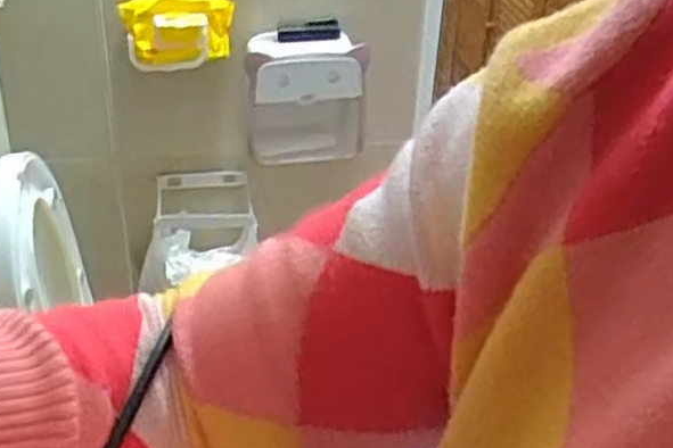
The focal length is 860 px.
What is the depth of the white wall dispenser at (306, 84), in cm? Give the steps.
Edge pixels: (306, 21), (306, 163)
Real size ≈ 26.2 cm
Apparent size = 163 − 21 = 142 px
Depth = focal length × real size / apparent size = 860 × 26.2 / 142 = 158.7 cm
